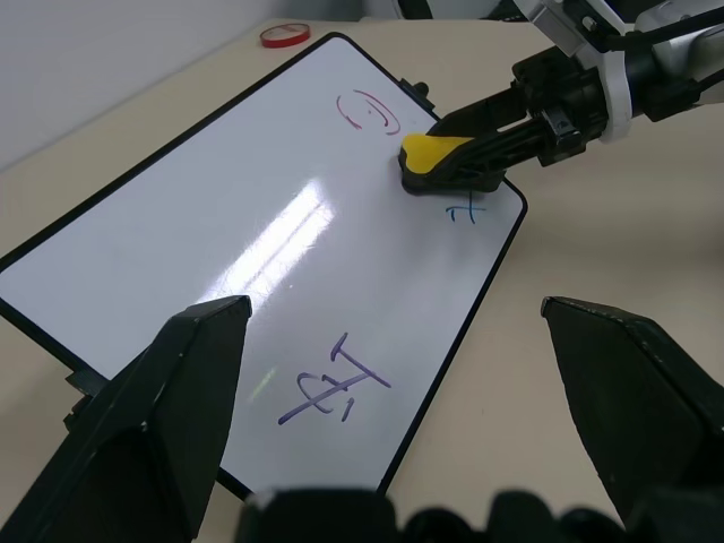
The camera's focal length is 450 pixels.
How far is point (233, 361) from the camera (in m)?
0.094
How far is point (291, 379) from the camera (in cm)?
22.5
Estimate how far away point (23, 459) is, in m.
0.264
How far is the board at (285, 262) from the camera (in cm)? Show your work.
Real size ≈ 20.7 cm
Opposite edges: (149, 156), (439, 382)
Size in pixels = √((439 − 149)² + (382 − 156)²) = 368 px
Depth = focal length × real size / size in pixels = 450 × 20.7 / 368 = 25.3 cm
